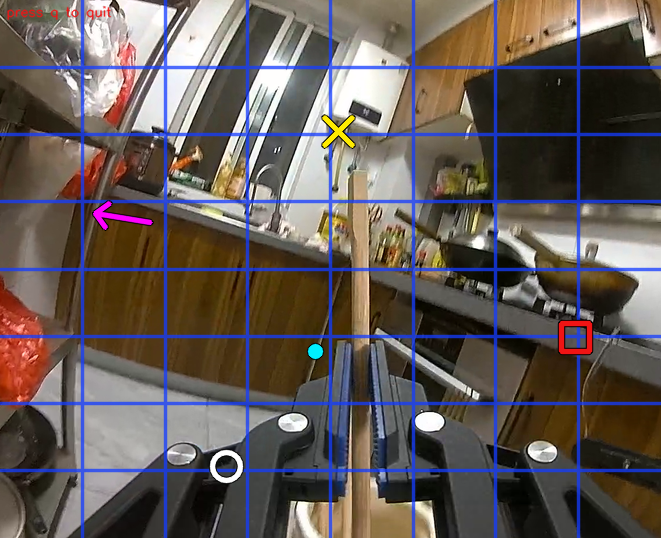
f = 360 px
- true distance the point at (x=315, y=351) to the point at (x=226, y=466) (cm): 156.8
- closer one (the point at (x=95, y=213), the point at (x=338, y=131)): point at (x=95, y=213)
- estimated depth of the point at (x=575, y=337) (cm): 47.9
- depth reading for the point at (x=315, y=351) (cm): 160.3
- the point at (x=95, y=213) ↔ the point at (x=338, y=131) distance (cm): 168.1
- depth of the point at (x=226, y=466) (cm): 7.1
